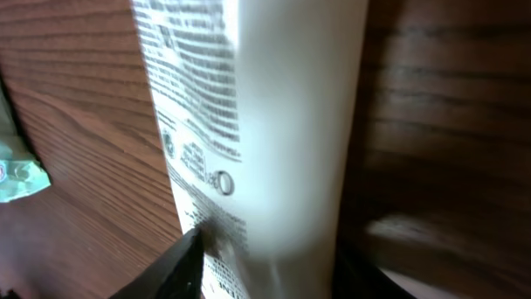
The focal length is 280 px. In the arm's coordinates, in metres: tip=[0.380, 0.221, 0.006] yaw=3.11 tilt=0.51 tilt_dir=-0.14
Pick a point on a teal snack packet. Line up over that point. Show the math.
Teal snack packet: pixel (16, 177)
Where the gripper would land: (278, 222)
Error right in the picture ~ -0.198 m
Error up in the picture ~ -0.030 m, ignoring height (the point only appears above the landing spot because of the viewpoint)
Picture right, in the arm's axes = (cos(yaw), sin(yaw)) = (cos(3.11), sin(3.11)) = (-1.000, 0.032)
Picture up, in the arm's axes = (-sin(yaw), cos(yaw)) = (-0.032, -1.000)
Move = error right * picture right + error up * picture up = -0.198 * (-1.000, 0.032) + (-0.030) * (-0.032, -1.000) = (0.199, 0.024) m
Goal = tip + move = (0.380, 0.221) + (0.199, 0.024) = (0.579, 0.245) m
Distance to move = sqrt(0.199**2 + 0.024**2) = 0.200 m
Lined up to begin with (within 0.02 m)? 0.200 >= 0.02, so no
